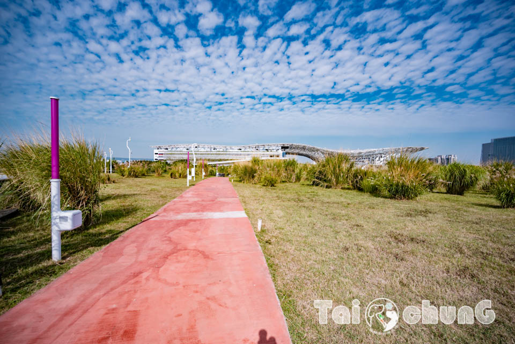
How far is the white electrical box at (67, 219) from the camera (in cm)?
263.3
